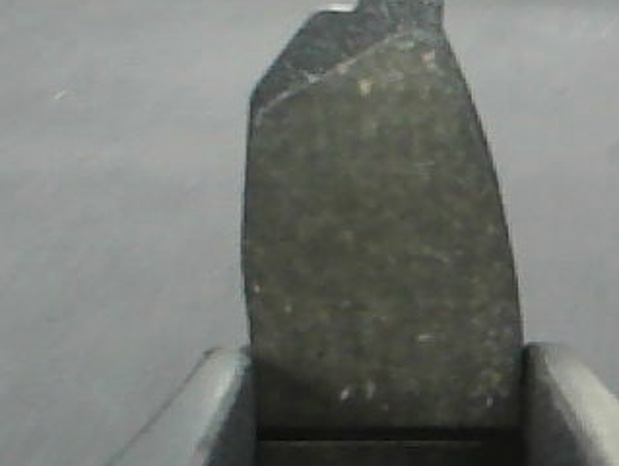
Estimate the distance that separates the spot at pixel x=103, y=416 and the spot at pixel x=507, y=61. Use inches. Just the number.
14.9
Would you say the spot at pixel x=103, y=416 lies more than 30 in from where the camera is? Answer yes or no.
No.
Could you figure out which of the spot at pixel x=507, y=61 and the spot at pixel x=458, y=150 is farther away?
spot at pixel x=507, y=61
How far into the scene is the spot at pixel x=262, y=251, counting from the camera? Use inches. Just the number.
4.8
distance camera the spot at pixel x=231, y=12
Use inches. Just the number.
32.0
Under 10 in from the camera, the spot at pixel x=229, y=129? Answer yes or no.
No.
